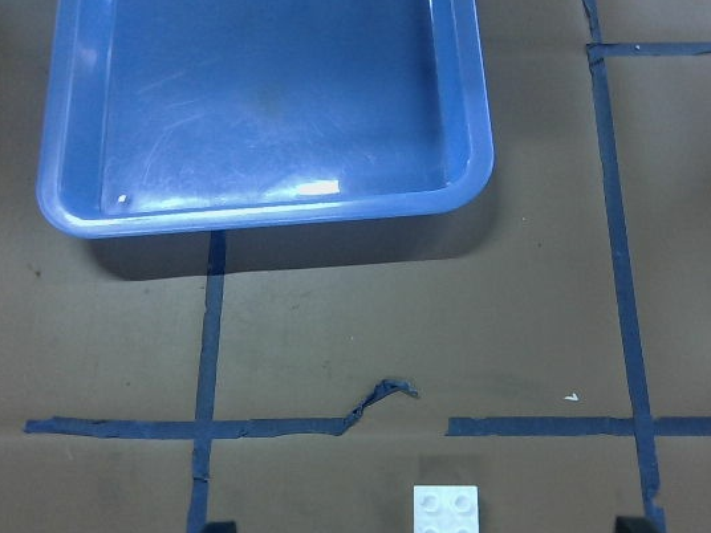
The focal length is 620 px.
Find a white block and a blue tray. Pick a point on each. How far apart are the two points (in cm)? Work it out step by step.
White block: pixel (446, 512), depth ~ 30.4 cm
Blue tray: pixel (207, 110), depth ~ 39.8 cm
Offset across the image ~ 27.0 cm
Depth offset = 39.8 - 30.4 = 9.4 cm
Straight-line distance = sqrt(offset across the image**2 + depth offset**2) = sqrt(27.0**2 + 9.4**2) = 28.6 cm
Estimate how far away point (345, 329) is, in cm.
35.3
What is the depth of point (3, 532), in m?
0.33
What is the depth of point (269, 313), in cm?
35.7
